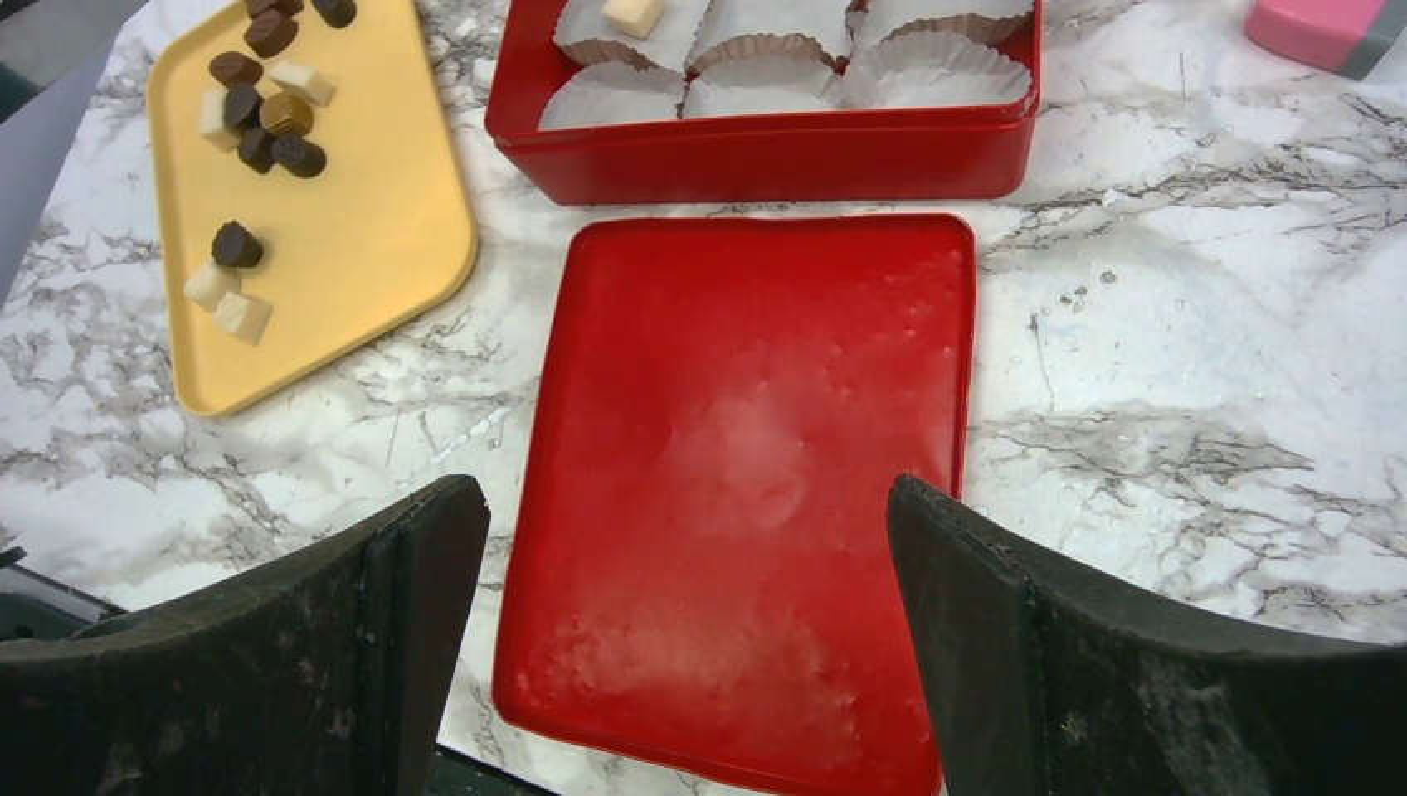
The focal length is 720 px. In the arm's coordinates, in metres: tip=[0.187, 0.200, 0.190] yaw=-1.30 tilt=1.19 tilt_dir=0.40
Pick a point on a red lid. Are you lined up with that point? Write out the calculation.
Red lid: pixel (759, 352)
Where the gripper would land if lowered straight down: (827, 558)
Offset right in the picture ~ -0.026 m
Offset up in the picture ~ 0.096 m
Picture right, in the arm's axes = (cos(yaw), sin(yaw)) = (cos(-1.30), sin(-1.30)) = (0.267, -0.964)
Picture up, in the arm's axes = (-sin(yaw), cos(yaw)) = (0.964, 0.267)
Move = offset right * picture right + offset up * picture up = -0.026 * (0.267, -0.964) + 0.096 * (0.964, 0.267) = (0.086, 0.051) m
New position = tip + move = (0.187, 0.200) + (0.086, 0.051) = (0.273, 0.251) m
Length of the move = sqrt(0.086**2 + 0.051**2) = 0.100 m
Lined up (within 0.02 m)? 0.100 >= 0.02, so no
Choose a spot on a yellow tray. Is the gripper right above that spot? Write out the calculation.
Yellow tray: pixel (364, 228)
Where the gripper would land if lowered straight down: (827, 558)
Offset right in the picture ~ -0.269 m
Offset up in the picture ~ 0.205 m
Picture right, in the arm's axes = (cos(yaw), sin(yaw)) = (cos(-1.30), sin(-1.30)) = (0.267, -0.964)
Picture up, in the arm's axes = (-sin(yaw), cos(yaw)) = (0.964, 0.267)
Move = offset right * picture right + offset up * picture up = -0.269 * (0.267, -0.964) + 0.205 * (0.964, 0.267) = (0.126, 0.314) m
New position = tip + move = (0.187, 0.200) + (0.126, 0.314) = (0.313, 0.514) m
Length of the move = sqrt(0.126**2 + 0.314**2) = 0.338 m
Lined up (within 0.02 m)? 0.338 >= 0.02, so no
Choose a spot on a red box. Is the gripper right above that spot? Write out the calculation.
Red box: pixel (944, 153)
Where the gripper would land if lowered straight down: (827, 558)
Offset right in the picture ~ 0.065 m
Offset up in the picture ~ 0.158 m
Picture right, in the arm's axes = (cos(yaw), sin(yaw)) = (cos(-1.30), sin(-1.30)) = (0.267, -0.964)
Picture up, in the arm's axes = (-sin(yaw), cos(yaw)) = (0.964, 0.267)
Move = offset right * picture right + offset up * picture up = 0.065 * (0.267, -0.964) + 0.158 * (0.964, 0.267) = (0.170, -0.020) m
New position = tip + move = (0.187, 0.200) + (0.170, -0.020) = (0.357, 0.180) m
Length of the move = sqrt(0.170**2 + (-0.020)**2) = 0.171 m
Lined up (within 0.02 m)? 0.171 >= 0.02, so no
